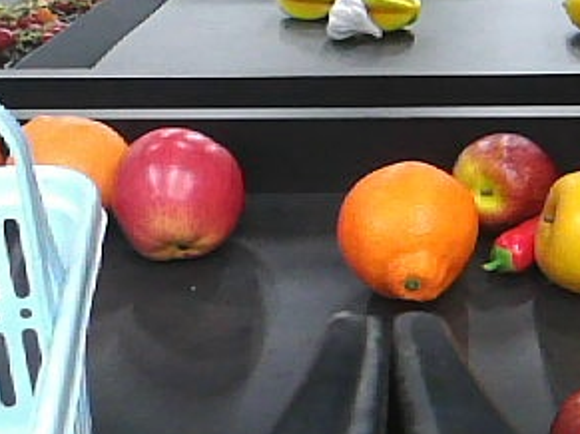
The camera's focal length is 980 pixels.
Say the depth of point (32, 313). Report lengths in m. 0.552 metres.
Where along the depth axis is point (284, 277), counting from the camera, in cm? 72.1 centimetres.
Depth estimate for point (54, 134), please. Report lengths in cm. 77.5 centimetres.
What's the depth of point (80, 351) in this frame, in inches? 15.4 inches.
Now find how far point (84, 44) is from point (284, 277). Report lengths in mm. 609 millimetres.
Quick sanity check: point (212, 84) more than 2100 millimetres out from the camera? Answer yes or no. No.
